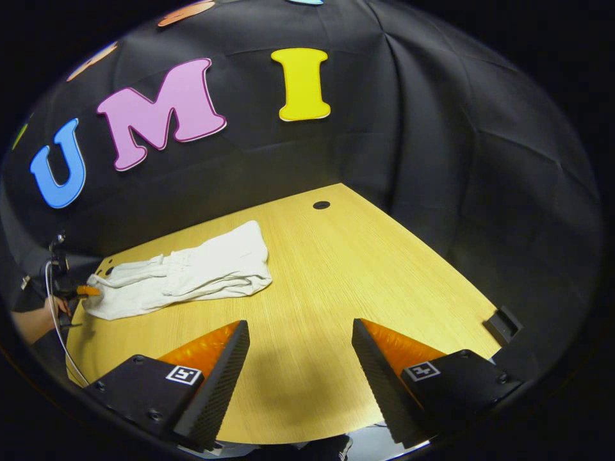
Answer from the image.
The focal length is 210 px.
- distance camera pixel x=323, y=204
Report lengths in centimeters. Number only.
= 66.9
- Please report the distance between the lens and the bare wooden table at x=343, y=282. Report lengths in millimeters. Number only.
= 393
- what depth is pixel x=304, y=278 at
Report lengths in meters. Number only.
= 0.419
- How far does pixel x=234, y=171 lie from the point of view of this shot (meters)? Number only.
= 0.601
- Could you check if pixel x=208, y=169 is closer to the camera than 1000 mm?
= Yep.
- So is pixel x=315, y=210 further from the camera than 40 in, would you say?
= Nope.
